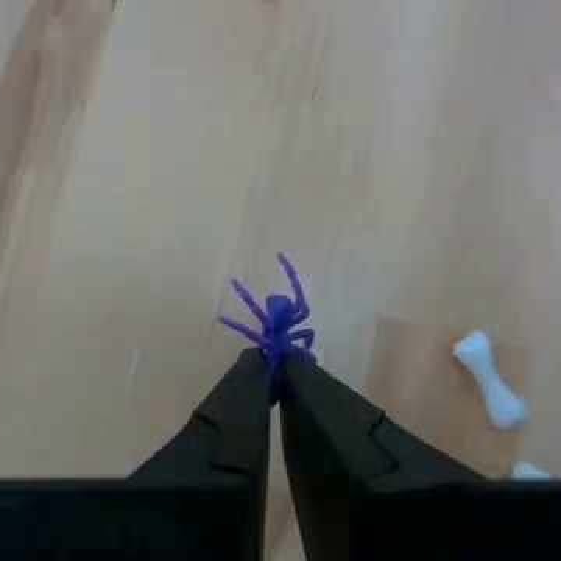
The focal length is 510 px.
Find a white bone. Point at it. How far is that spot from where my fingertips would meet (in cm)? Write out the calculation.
Where the fingertips would meet: at (275, 374), depth ≈ 11.0 cm
White bone: at (491, 382), depth ≈ 13.1 cm
Ahead = object depth - fingertip depth = 13.1 - 11.0 = 2.1 cm
Right of the fingertips ≈ 5.8 cm
Down from the fingertips ≈ 0.6 cm
Straight-line distance = √(ahead² + right² + down²) = √(2.1² + 5.8² + 0.6²) = 6.2 cm
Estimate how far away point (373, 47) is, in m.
0.142
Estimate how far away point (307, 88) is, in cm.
13.8
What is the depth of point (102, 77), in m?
0.133
